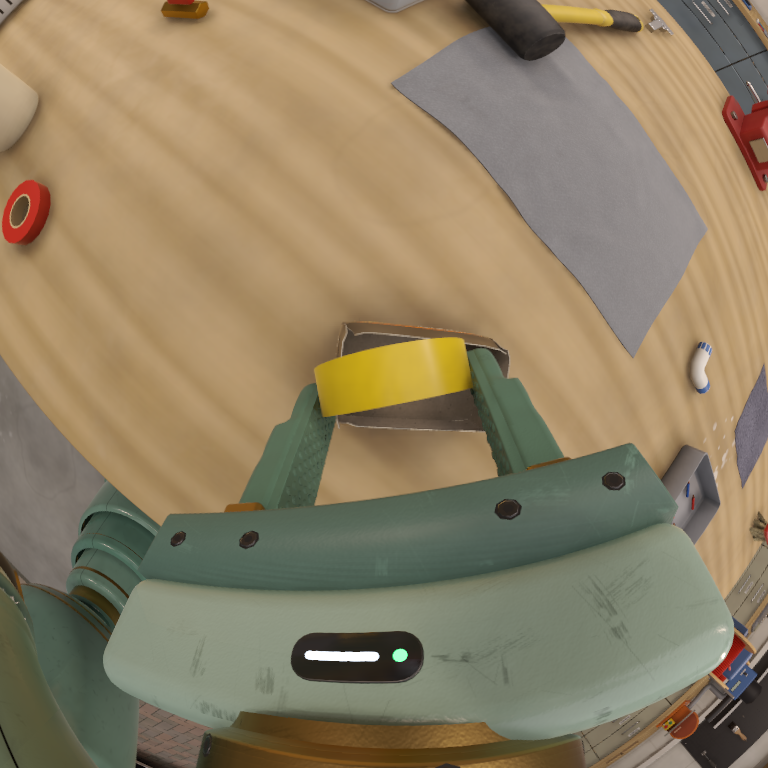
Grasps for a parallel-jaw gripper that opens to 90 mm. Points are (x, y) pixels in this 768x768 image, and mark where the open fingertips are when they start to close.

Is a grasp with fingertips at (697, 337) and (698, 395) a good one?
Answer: Yes

